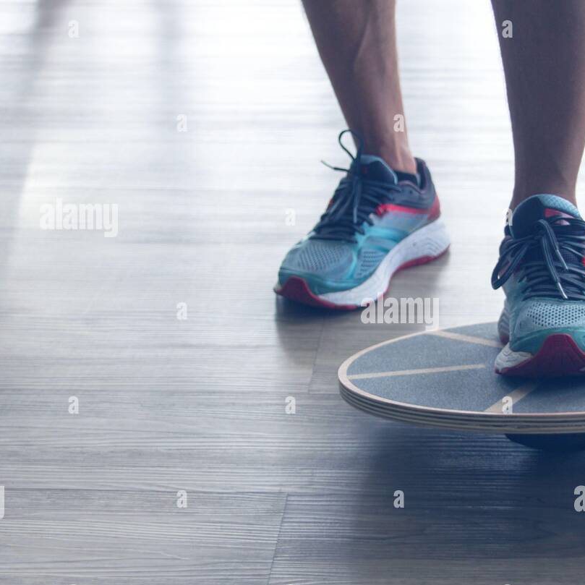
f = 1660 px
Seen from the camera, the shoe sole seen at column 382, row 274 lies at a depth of 1.7 m.
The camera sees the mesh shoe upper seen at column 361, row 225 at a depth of 1.7 m.
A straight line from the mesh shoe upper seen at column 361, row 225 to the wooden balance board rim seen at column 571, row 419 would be 0.5 m long.
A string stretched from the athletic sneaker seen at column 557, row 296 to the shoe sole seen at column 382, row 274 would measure 0.3 m.
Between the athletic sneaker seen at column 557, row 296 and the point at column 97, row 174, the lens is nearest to the athletic sneaker seen at column 557, row 296.
